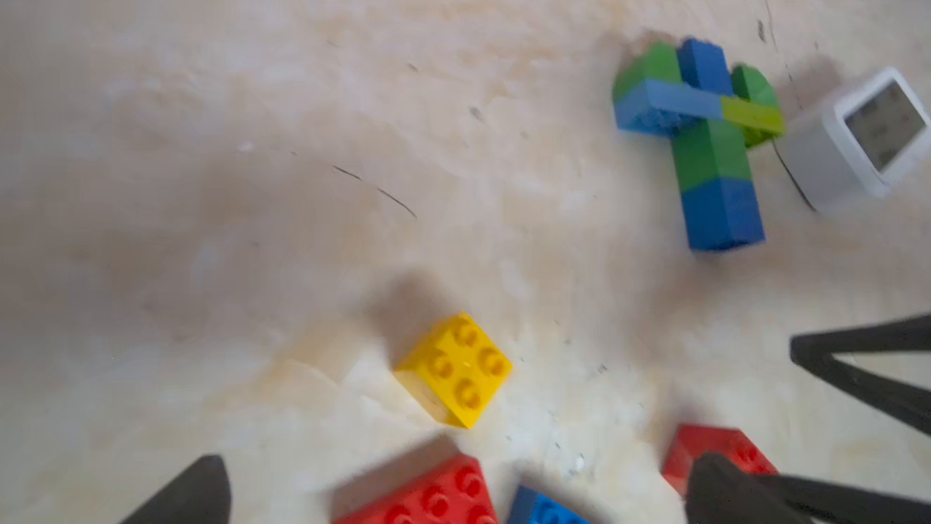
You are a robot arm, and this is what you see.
Distance from the jaw tips to the half-built fork seen at (x=704, y=138) along the approach axis?
=> Close to 24 centimeters.
The half-built fork seen at (x=704, y=138) sideways from the fingers: how far?
=> Roughly 16 centimeters to the right for the half-built fork seen at (x=704, y=138).
How much distance separates the camera from the yellow square brick seen at (x=453, y=371)?
=> Somewhere near 19 centimeters.
